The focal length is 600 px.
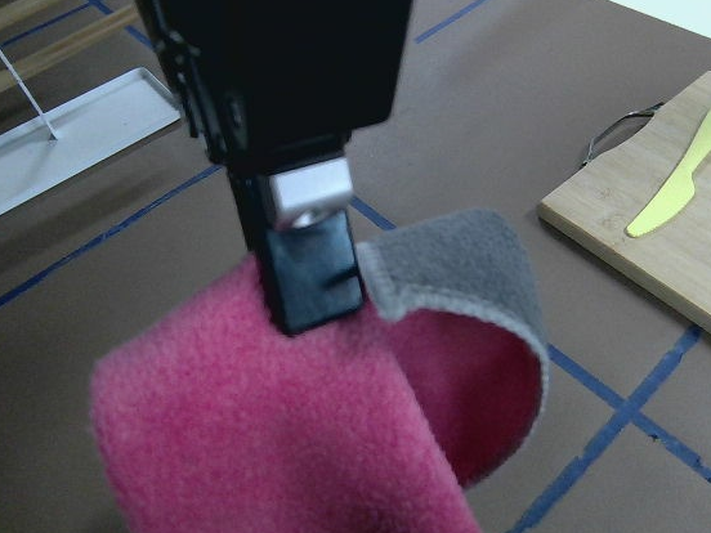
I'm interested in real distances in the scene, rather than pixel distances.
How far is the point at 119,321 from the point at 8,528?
0.158m

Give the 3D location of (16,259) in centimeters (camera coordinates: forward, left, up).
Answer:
(52.6, 29.9, 0.6)

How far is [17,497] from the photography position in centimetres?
39.5

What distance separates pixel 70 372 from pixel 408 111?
382 mm

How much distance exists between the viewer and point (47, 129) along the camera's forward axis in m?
0.633

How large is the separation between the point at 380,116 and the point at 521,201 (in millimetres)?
389

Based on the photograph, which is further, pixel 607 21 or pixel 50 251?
pixel 607 21

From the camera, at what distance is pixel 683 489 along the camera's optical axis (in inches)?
13.83

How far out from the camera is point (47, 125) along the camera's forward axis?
63.3cm

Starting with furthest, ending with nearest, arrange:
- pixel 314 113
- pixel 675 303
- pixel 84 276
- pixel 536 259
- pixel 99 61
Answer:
1. pixel 99 61
2. pixel 84 276
3. pixel 536 259
4. pixel 675 303
5. pixel 314 113

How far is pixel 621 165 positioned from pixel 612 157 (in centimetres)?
1.1

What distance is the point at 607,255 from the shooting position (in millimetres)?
448

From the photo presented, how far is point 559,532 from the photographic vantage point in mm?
345

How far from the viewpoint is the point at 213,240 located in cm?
51.4

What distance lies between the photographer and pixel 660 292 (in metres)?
0.426

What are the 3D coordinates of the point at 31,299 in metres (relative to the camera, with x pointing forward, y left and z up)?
(0.496, 0.269, -0.027)

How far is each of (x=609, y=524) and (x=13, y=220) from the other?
1.794 ft

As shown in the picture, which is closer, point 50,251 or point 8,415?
point 8,415

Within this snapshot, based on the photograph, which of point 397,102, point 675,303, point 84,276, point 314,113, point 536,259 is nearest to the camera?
point 314,113

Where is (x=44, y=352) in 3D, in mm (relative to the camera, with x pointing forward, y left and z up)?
(463, 241, -66)

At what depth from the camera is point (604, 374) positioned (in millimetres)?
400

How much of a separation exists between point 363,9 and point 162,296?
405mm

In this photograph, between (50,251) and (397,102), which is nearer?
(50,251)
